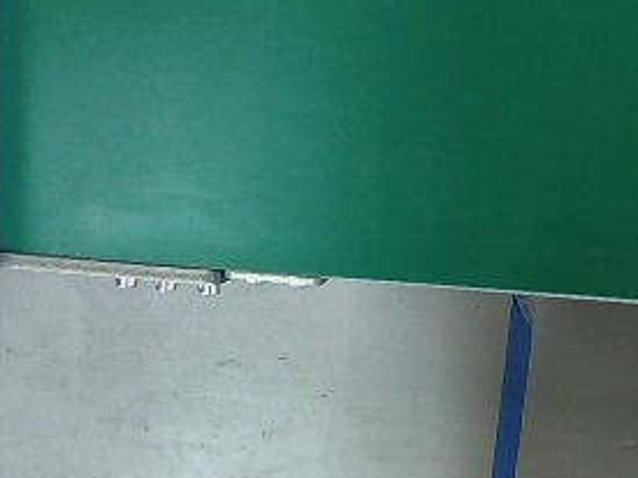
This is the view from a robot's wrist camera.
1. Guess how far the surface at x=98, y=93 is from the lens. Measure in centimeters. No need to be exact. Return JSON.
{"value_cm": 38}
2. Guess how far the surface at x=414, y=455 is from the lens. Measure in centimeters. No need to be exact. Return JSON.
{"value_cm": 44}
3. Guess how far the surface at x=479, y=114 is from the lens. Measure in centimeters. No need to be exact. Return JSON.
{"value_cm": 36}
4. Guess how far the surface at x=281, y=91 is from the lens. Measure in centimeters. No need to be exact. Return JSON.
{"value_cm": 37}
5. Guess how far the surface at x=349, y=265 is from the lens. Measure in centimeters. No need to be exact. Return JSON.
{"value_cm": 37}
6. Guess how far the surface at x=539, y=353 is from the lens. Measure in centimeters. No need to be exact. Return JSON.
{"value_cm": 43}
